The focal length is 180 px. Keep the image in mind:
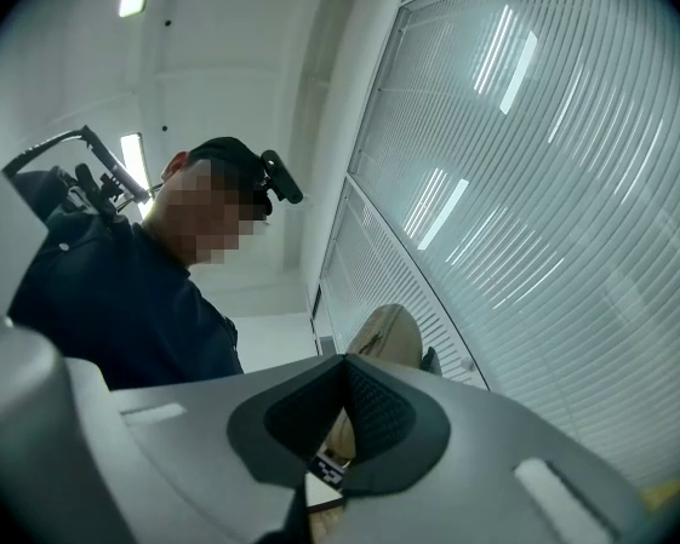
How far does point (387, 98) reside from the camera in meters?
0.681

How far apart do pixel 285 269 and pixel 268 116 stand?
215.7cm

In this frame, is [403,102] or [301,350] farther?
[301,350]

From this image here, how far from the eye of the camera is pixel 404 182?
66.3cm

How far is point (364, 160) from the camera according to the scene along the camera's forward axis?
972 mm

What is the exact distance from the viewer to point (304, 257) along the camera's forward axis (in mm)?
2554

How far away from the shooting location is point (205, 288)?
7.962 ft

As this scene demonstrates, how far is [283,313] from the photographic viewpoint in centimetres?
249.4

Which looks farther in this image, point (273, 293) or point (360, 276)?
point (273, 293)

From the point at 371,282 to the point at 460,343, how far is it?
56.2 cm

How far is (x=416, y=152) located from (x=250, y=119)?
5.932 feet

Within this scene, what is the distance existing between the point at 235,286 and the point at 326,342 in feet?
5.269

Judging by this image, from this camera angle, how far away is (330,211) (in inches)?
57.79

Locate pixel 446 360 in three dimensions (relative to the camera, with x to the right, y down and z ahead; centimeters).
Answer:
(33.5, 28.2, 49.8)

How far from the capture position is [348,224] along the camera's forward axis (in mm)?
1236

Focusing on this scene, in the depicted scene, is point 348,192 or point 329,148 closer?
point 348,192

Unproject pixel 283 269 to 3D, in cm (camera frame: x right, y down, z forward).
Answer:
(-94.2, -3.8, 295.2)
